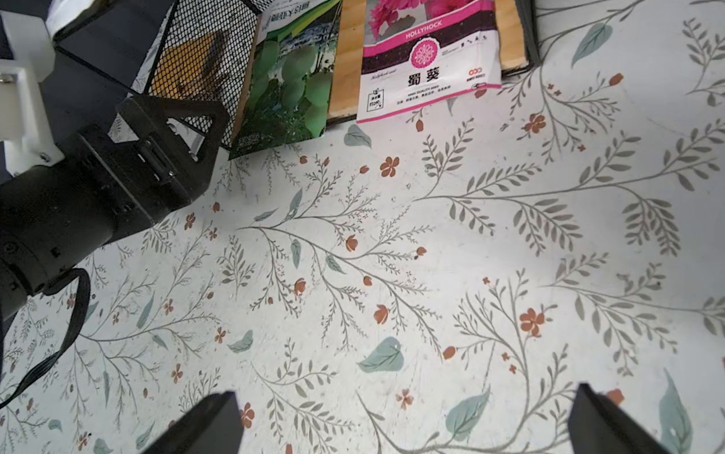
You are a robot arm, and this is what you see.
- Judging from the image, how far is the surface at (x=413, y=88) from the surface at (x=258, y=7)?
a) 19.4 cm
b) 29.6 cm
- b)
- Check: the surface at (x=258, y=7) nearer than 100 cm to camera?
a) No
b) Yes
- b)
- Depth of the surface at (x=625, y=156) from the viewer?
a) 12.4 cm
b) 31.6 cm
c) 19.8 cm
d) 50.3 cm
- c)
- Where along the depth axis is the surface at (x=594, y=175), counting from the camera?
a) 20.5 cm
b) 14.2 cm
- a)
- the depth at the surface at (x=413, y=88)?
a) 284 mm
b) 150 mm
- a)
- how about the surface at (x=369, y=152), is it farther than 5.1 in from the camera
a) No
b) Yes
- b)
